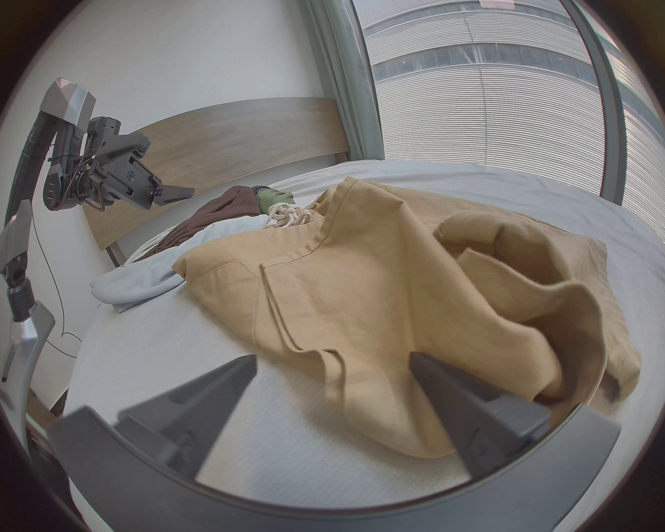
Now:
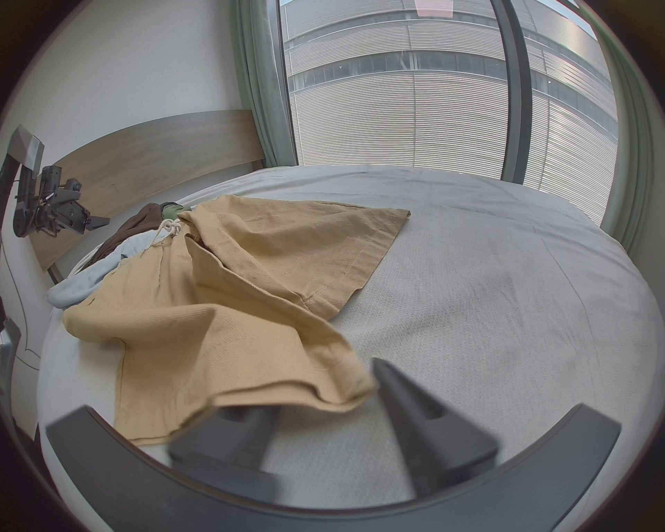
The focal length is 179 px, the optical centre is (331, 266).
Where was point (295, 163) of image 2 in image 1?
[383, 157]
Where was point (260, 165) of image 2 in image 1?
[344, 157]
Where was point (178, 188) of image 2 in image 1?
[261, 174]
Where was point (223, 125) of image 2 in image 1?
[308, 113]
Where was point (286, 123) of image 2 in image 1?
[375, 113]
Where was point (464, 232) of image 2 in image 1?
out of view
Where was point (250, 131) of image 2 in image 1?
[335, 121]
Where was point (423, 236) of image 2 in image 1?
out of view
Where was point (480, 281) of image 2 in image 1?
out of view
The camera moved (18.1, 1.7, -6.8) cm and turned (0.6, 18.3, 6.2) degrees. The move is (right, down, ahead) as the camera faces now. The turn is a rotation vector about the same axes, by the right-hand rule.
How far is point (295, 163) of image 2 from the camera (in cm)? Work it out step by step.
Match in image 1: (383, 157)
Lens distortion: too large to triangulate
Depth ≈ 113.7 cm
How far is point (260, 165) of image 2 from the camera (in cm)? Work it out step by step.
Match in image 1: (344, 157)
Lens distortion: too large to triangulate
Depth ≈ 119.9 cm
